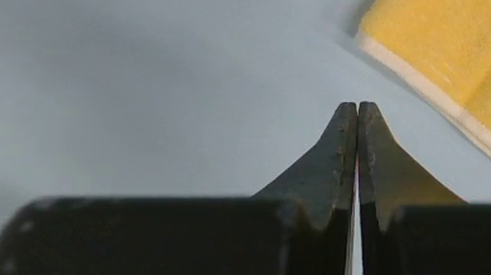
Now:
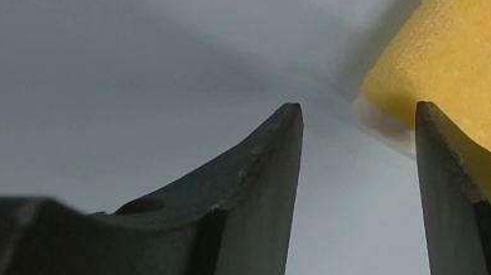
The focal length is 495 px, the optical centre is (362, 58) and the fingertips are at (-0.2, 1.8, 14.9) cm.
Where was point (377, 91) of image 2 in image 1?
[369, 26]
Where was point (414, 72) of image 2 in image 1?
[393, 13]
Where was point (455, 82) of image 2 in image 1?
[423, 24]
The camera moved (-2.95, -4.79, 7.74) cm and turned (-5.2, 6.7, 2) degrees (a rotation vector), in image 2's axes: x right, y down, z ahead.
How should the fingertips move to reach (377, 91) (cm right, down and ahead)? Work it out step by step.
Same point in image 1: (369, 26)
Lens distortion: small
Without the rotation = (369, 26) rotated by (5.2, -6.7, -2) degrees = (309, -19)
Parallax in y = -19 - 91 = -110 px
Pixels from centre = -19 - 58 = -77 px
Depth = (focal length * move down - pixels from centre * move ahead) / parallax = (495 * (-4.79) - (-77) * 7.74) / (-110) = (-2371.05 - (-595.98)) / (-110) = -1775.07 / (-110) = 16.1 cm
Right of the camera = (x - centre x) * depth / focal length = (377 - 362) * 16.1 / 495 = 0.5 cm
Down from the camera = (y - centre y) * depth / focal length = (91 - 58) * 16.1 / 495 = 1.1 cm
From the fingertips = (right, down, depth) - fingertips = (0.5, 1.1, 16.1) - (-0.2, 1.8, 14.9) = (0.7, -0.7, 1.2) cm
Between the fingers? maybe
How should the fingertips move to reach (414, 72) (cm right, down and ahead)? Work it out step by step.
Same point in image 1: (393, 13)
Lens distortion: small
Without the rotation = (393, 13) rotated by (5.2, -6.7, -2) degrees = (333, -33)
Parallax in y = -33 - 72 = -105 px
Pixels from centre = -33 - 58 = -91 px
Depth = (focal length * move down - pixels from centre * move ahead) / parallax = (495 * (-4.79) - (-91) * 7.74) / (-105) = (-2371.05 - (-704.34)) / (-105) = -1666.71 / (-105) = 15.9 cm
Right of the camera = (x - centre x) * depth / focal length = (414 - 362) * 15.9 / 495 = 1.7 cm
Down from the camera = (y - centre y) * depth / focal length = (72 - 58) * 15.9 / 495 = 0.4 cm
From the fingertips = (right, down, depth) - fingertips = (1.7, 0.4, 15.9) - (-0.2, 1.8, 14.9) = (1.9, -1.4, 1.0) cm
Between the fingers? no
